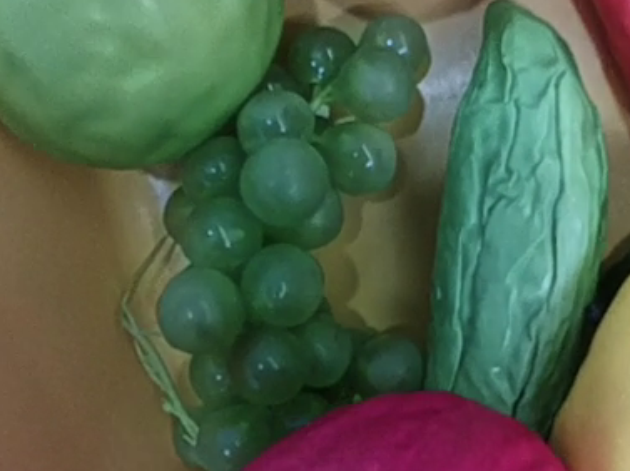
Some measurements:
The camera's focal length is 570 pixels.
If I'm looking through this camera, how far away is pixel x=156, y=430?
15.2 cm
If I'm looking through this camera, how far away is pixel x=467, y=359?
11.7 cm
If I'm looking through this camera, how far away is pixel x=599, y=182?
11.5 cm
